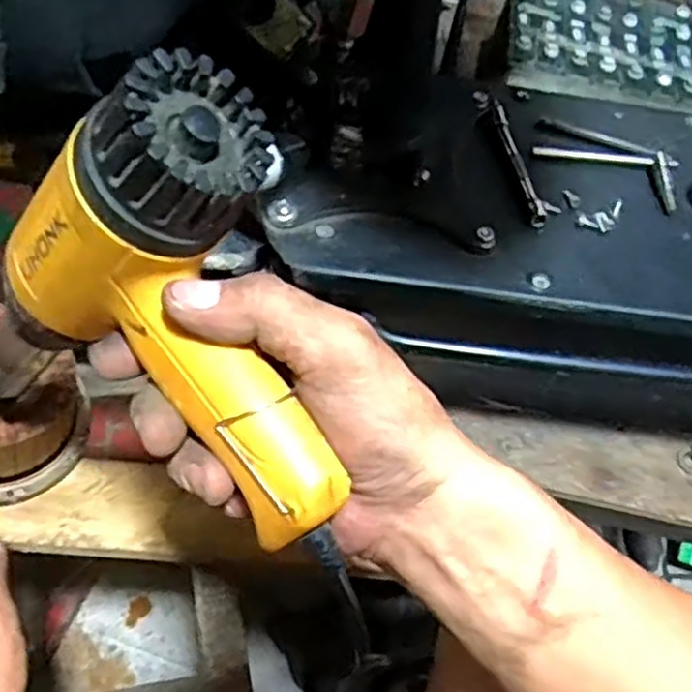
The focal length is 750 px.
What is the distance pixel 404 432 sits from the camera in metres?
0.26

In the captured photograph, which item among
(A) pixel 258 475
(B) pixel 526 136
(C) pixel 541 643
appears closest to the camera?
(A) pixel 258 475

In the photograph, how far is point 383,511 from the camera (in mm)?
282

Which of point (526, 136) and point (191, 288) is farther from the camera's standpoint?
point (526, 136)

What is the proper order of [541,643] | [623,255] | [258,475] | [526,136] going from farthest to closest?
[526,136] > [623,255] > [541,643] > [258,475]

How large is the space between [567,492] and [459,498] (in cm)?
30.6

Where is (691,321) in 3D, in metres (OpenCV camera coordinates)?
(0.215, -0.015, 0.460)

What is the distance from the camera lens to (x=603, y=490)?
554 mm

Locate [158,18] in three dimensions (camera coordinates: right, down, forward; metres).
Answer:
(-0.089, -0.155, 0.372)

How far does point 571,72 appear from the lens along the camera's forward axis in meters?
0.72

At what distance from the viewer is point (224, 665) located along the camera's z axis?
0.49m

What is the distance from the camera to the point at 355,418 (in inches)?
10.17

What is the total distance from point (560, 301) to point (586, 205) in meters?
0.09

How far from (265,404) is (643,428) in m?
0.42

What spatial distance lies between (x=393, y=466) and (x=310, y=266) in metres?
0.21

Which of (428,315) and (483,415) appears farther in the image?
(483,415)

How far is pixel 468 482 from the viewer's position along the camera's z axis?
0.913ft

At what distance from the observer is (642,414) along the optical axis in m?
0.58

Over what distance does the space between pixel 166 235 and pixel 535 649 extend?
8.17 inches

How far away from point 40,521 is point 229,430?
0.32 metres

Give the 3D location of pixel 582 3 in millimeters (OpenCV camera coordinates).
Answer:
(244, -352, 787)

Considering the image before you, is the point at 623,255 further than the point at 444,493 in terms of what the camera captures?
Yes

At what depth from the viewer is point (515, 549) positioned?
281 millimetres
